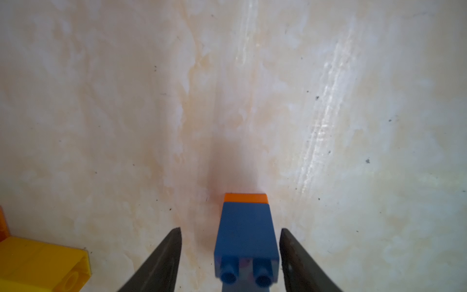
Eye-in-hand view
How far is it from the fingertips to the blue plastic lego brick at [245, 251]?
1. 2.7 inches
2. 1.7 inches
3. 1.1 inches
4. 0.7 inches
4
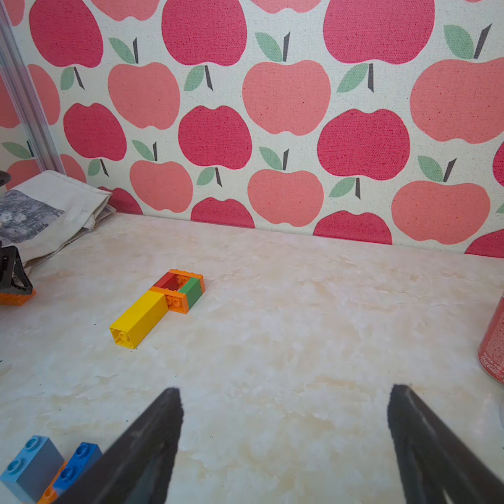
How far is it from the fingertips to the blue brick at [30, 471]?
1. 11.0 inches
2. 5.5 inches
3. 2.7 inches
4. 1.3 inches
1
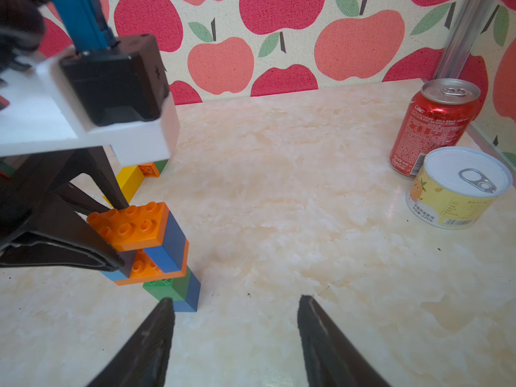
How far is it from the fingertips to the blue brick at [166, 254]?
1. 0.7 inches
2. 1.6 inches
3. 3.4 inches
3
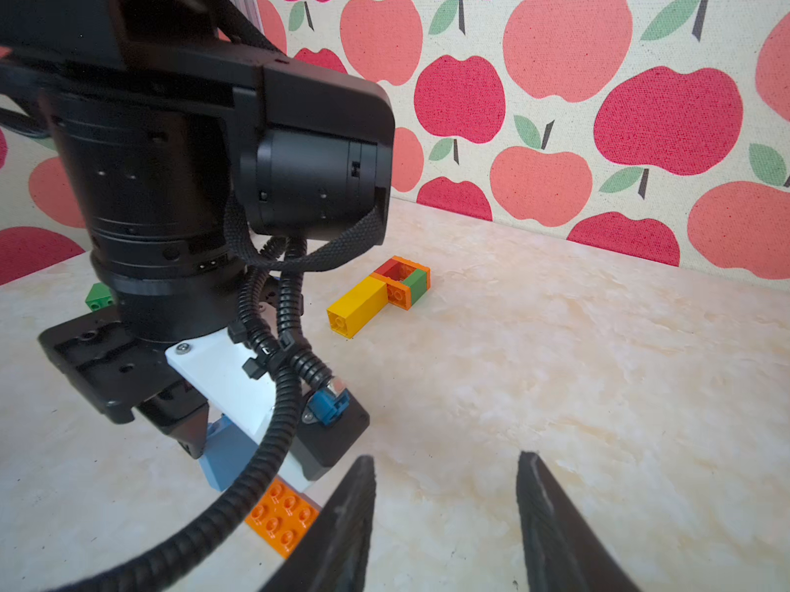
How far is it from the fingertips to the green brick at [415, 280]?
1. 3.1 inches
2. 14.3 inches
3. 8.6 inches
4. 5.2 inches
2
